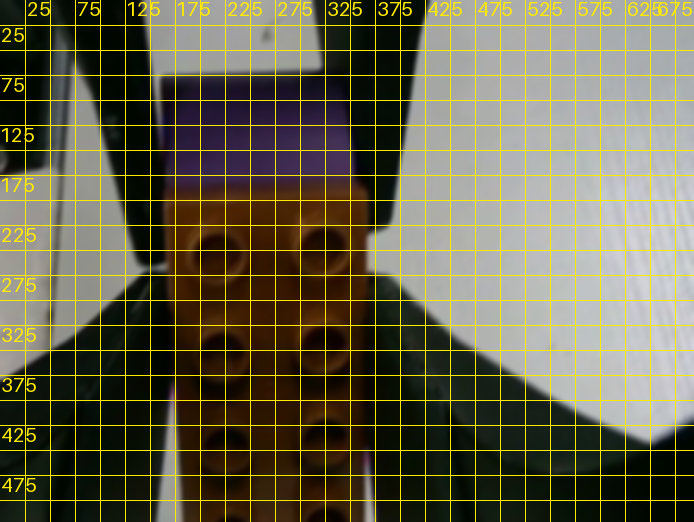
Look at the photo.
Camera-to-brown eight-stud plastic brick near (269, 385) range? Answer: 13.0 cm.
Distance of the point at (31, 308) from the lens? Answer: 45.5 cm.
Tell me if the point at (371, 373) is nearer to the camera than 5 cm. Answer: Nope.
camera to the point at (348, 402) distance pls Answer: 13.3 cm.
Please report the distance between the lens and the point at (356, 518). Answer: 13.9 cm.
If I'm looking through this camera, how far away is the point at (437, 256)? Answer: 41.2 cm.
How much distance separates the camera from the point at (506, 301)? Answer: 39.6 cm.
